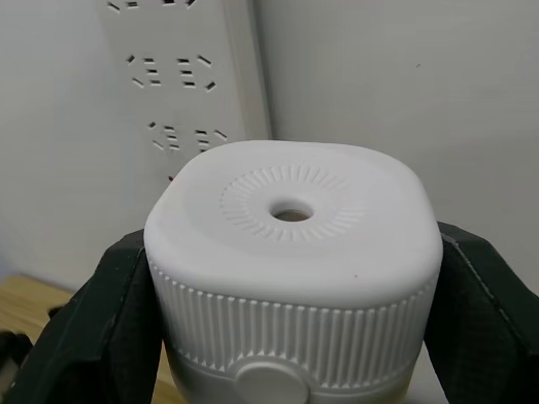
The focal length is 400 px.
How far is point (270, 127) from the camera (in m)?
0.240
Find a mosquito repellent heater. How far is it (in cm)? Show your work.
Location: (294, 253)
Edges: (155, 283), (432, 297)
Size in pixels = sqrt((432 - 155)^2 + (297 - 283)^2) = 277 px
Actual size: about 4.8 cm
Distance = focal length * actual size / size in pixels = 400 * 4.8 / 277 = 6.9 cm
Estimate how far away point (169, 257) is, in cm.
6.8
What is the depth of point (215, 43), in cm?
19.1
